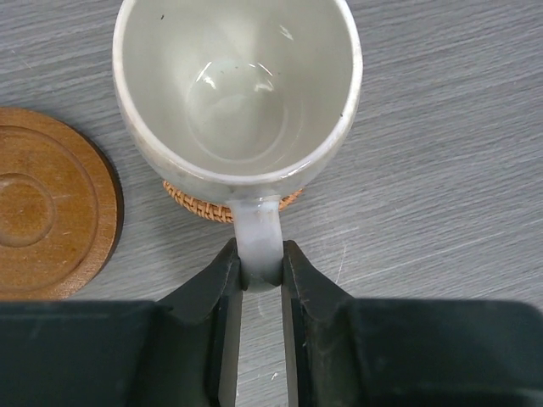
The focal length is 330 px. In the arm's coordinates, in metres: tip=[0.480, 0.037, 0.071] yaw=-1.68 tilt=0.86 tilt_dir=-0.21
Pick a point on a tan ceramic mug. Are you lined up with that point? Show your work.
Tan ceramic mug: at (238, 91)
Going straight down, the gripper lands at: (262, 247)
Offset right in the picture ≈ -0.009 m
Offset up in the picture ≈ 0.076 m
Picture right, in the arm's axes = (cos(yaw), sin(yaw)) = (cos(-1.68), sin(-1.68)) = (-0.109, -0.994)
Picture up, in the arm's axes = (-sin(yaw), cos(yaw)) = (0.994, -0.109)
Move = offset right × picture right + offset up × picture up = -0.009 × (-0.109, -0.994) + 0.076 × (0.994, -0.109) = (0.077, 0.001) m
Goal = tip + move = (0.480, 0.037) + (0.077, 0.001) = (0.557, 0.038) m
Distance to move = √(0.077² + 0.001²) = 0.077 m
Lined up (within 0.02 m)? 0.077 ≥ 0.02, so no
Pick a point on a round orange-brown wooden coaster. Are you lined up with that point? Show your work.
Round orange-brown wooden coaster: at (61, 197)
Going straight down, the gripper lands at: (262, 247)
Offset right in the picture ≈ -0.106 m
Offset up in the picture ≈ 0.023 m
Picture right, in the arm's axes = (cos(yaw), sin(yaw)) = (cos(-1.68), sin(-1.68)) = (-0.109, -0.994)
Picture up, in the arm's axes = (-sin(yaw), cos(yaw)) = (0.994, -0.109)
Move = offset right × picture right + offset up × picture up = -0.106 × (-0.109, -0.994) + 0.023 × (0.994, -0.109) = (0.034, 0.103) m
Goal = tip + move = (0.480, 0.037) + (0.034, 0.103) = (0.514, 0.140) m
Distance to move = √(0.034² + 0.103²) = 0.108 m
Lined up (within 0.02 m)? 0.108 ≥ 0.02, so no
